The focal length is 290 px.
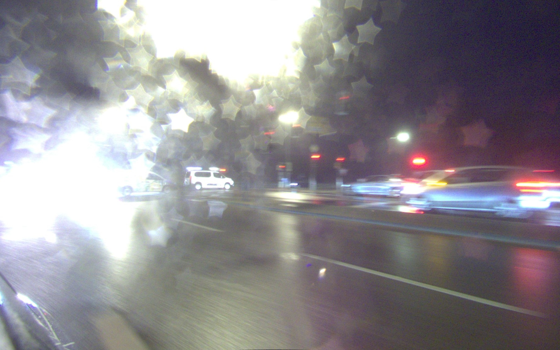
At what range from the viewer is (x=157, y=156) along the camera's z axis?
60.1 meters

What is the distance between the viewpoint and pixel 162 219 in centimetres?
931

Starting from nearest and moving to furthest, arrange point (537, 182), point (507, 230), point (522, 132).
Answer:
1. point (507, 230)
2. point (537, 182)
3. point (522, 132)

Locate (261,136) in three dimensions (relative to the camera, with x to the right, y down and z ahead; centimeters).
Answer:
(-64, -166, 1327)

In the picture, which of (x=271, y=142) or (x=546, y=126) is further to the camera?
(x=546, y=126)

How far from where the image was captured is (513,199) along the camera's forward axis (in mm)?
8202

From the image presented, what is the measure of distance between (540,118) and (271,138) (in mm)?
30102

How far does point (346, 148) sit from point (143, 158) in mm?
51307

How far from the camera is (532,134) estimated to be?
100ft

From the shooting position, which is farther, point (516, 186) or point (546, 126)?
point (546, 126)

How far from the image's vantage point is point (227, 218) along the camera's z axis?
9.44m

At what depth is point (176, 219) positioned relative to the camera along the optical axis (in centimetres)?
941

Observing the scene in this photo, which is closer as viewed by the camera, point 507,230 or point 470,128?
point 507,230

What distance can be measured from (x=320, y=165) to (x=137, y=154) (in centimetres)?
5406

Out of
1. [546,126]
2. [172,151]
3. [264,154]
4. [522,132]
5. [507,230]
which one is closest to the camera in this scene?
[507,230]

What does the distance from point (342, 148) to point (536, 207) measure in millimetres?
23368

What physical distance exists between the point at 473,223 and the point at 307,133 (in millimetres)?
21154

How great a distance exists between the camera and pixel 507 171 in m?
8.39

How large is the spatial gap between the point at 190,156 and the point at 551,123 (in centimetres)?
4783

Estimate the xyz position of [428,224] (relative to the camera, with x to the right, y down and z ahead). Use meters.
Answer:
(3.74, 1.19, 7.10)

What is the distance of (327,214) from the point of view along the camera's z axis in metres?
9.30

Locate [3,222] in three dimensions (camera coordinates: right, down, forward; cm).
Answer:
(-923, 159, 989)

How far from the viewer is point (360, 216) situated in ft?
28.0
